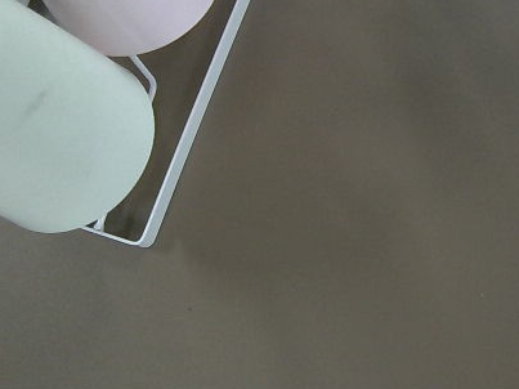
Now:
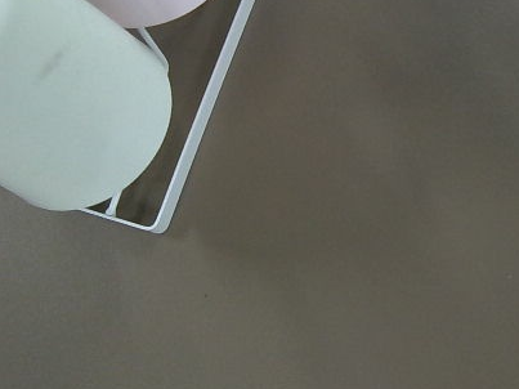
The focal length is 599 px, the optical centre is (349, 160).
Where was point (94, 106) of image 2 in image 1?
[78, 138]
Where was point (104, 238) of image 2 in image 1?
[94, 251]
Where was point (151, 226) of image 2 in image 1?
[137, 240]
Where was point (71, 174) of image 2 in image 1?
[56, 201]
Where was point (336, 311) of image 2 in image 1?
[315, 325]
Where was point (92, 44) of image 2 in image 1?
[76, 80]
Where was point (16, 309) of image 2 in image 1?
[7, 318]
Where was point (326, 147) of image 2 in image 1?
[309, 165]
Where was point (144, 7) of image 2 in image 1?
[129, 38]
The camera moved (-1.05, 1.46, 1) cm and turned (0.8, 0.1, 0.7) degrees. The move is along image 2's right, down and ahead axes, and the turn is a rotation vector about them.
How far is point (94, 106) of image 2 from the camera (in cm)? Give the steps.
Same point in image 1: (78, 138)
Lens distortion: small
With the camera's turn undone = (78, 138) rotated by (-0.8, -0.1, -0.7) degrees = (77, 150)
Shift in y = 150 − 106 = 44 px
Pixels from centre = 150 − 160 = -10 px
Depth = (focal length × move down − pixels from centre × move ahead) / shift = (599 × 1.46 − (-10) × 1) / 44 = (874.54 − (-10)) / 44 = 884.54 / 44 = 20.1 cm
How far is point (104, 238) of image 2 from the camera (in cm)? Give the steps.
Same point in image 1: (94, 251)
Lens distortion: small
With the camera's turn undone = (94, 251) rotated by (-0.8, -0.1, -0.7) degrees = (93, 263)
Shift in y = 263 − 238 = 25 px
Pixels from centre = 263 − 160 = 103 px
Depth = (focal length × move down − pixels from centre × move ahead) / shift = (599 × 1.46 − 103 × 1) / 25 = (874.54 − 103) / 25 = 771.54 / 25 = 30.9 cm
